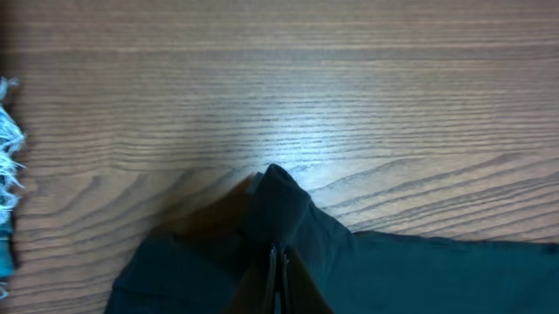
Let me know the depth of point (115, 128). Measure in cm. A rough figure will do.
20 cm
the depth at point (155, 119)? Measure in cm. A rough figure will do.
20 cm
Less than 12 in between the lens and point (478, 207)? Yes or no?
yes
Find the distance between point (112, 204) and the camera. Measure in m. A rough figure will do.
0.20 m
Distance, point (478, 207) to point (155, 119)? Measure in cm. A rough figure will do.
26 cm
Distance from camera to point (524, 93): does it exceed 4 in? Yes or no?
yes
